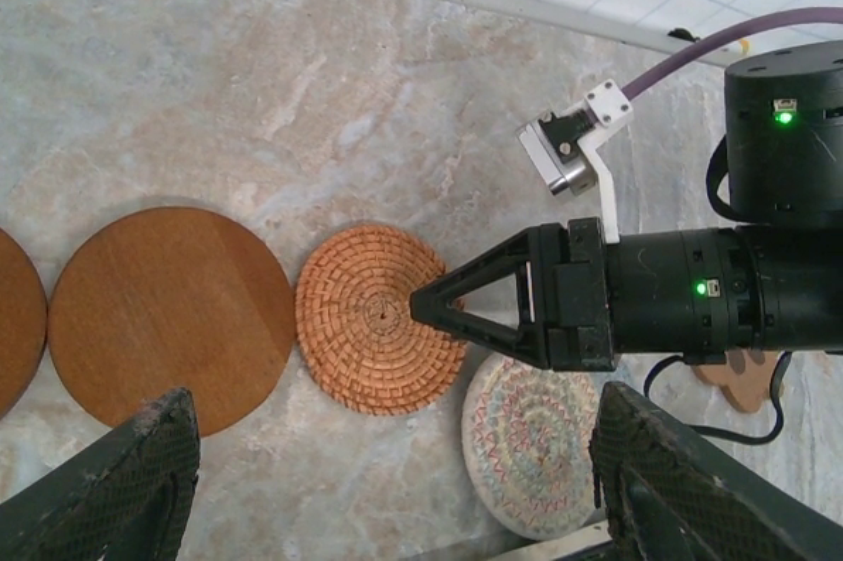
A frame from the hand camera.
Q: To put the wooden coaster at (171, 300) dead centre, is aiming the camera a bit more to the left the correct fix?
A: Yes.
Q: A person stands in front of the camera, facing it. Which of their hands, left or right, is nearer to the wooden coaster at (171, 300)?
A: Right.
